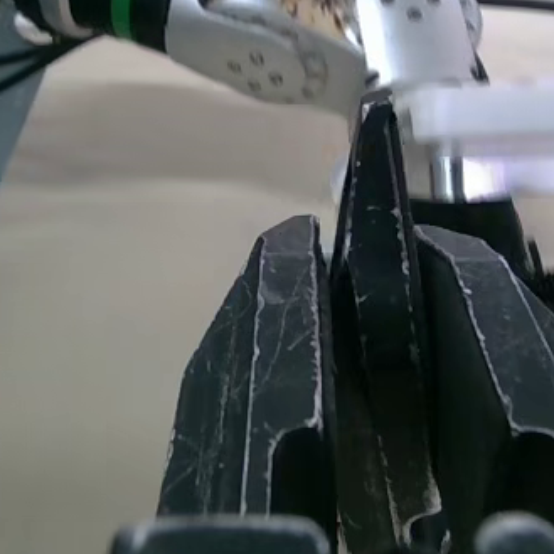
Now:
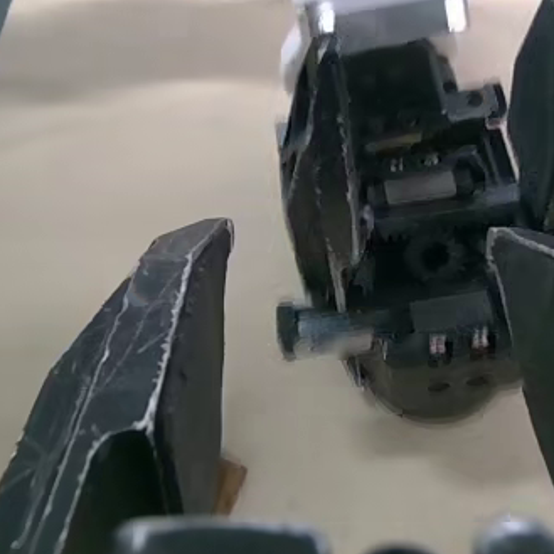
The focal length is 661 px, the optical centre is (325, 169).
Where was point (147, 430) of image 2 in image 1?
on the gripper
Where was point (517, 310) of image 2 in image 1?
on the gripper
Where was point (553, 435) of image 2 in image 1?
on the gripper
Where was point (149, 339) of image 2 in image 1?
on the gripper
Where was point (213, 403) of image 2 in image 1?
on the gripper
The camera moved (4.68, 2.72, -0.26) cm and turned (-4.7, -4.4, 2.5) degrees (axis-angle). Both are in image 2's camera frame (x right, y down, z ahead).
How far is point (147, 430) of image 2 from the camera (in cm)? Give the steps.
In image 1: it moves with the camera, so can't triangulate
Depth by eye ≈ 5.8 cm
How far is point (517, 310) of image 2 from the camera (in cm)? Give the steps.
In image 1: it moves with the camera, so can't triangulate
Depth by eye ≈ 9.4 cm
